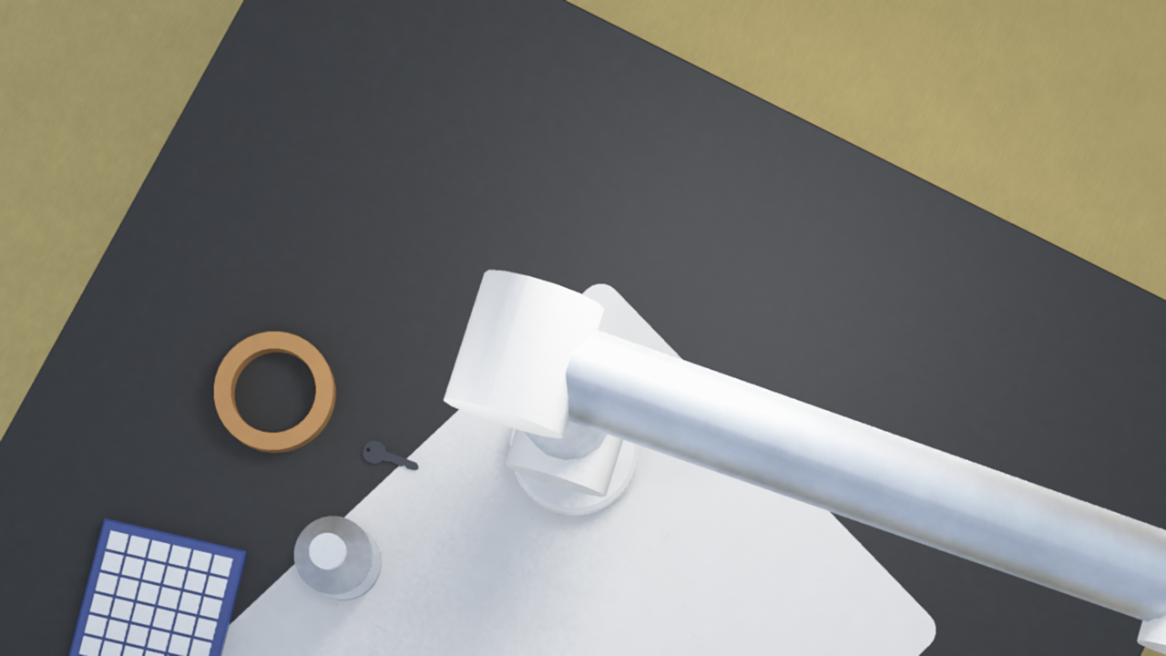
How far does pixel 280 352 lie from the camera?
2.408 metres

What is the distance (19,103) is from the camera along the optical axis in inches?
121.26

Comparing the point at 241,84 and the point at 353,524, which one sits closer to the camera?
the point at 353,524

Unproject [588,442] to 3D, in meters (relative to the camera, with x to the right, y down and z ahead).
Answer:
(0.005, 0.090, 2.108)

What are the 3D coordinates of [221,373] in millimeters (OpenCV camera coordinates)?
(-322, 40, 2382)

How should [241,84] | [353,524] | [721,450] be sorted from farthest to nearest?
[241,84], [353,524], [721,450]

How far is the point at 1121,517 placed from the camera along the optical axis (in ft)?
6.234

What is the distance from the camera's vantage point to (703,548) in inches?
93.65

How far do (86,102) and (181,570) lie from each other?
0.887 metres

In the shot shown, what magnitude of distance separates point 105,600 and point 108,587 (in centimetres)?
1.2

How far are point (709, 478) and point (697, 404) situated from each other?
55.8 cm

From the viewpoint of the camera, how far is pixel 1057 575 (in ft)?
6.175

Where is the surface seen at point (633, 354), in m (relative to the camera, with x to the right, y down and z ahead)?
(0.035, 0.018, 1.841)

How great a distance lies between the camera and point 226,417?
7.794ft

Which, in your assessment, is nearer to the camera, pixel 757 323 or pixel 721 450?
pixel 721 450

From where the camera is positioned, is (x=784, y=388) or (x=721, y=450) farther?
(x=784, y=388)

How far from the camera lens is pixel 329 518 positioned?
7.457 feet

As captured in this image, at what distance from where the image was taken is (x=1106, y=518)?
189.0 cm

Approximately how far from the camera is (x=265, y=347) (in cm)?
238.5

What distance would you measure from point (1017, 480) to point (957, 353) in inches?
20.57

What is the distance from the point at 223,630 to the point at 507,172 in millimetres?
483

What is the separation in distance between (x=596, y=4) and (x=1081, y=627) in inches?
41.64

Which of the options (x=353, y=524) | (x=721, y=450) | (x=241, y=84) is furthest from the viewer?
(x=241, y=84)
